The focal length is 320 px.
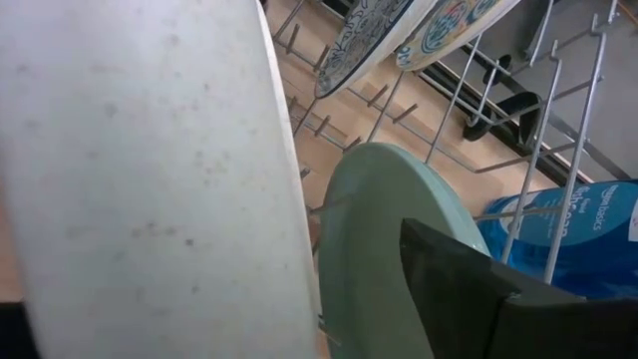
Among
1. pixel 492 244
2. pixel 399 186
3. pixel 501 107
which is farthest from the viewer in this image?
pixel 501 107

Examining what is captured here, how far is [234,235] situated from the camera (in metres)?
0.060

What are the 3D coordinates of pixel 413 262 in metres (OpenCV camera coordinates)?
(0.028, 0.025, 0.094)

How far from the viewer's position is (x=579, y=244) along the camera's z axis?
0.274 metres

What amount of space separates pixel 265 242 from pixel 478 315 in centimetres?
4.6

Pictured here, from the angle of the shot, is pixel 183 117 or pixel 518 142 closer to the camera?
pixel 183 117

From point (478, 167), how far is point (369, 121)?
0.152 meters

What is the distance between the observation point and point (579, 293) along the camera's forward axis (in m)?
0.290

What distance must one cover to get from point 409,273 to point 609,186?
300 millimetres

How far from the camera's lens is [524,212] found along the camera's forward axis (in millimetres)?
308

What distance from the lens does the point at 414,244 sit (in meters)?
0.093

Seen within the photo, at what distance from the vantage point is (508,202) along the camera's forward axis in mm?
370

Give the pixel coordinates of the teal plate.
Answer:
[379,239]

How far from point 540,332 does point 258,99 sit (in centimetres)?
6.5

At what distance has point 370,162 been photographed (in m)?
0.187

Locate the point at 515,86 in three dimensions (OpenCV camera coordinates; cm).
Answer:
(25.2, -11.5, 40.7)

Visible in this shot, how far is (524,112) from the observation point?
0.398 m

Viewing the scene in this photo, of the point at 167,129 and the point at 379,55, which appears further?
the point at 379,55
